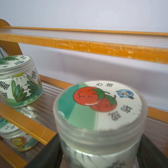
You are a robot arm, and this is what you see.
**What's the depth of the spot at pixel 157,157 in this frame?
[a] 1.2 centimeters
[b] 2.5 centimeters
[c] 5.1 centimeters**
c

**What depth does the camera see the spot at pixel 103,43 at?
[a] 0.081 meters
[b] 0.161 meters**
a

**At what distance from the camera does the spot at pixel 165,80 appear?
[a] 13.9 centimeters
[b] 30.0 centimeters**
b

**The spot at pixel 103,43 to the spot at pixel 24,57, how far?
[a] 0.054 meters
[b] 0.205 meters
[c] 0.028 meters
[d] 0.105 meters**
b

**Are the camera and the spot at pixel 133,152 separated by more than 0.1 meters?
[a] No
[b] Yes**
a

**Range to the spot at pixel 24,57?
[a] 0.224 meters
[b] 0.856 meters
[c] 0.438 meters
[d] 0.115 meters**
a

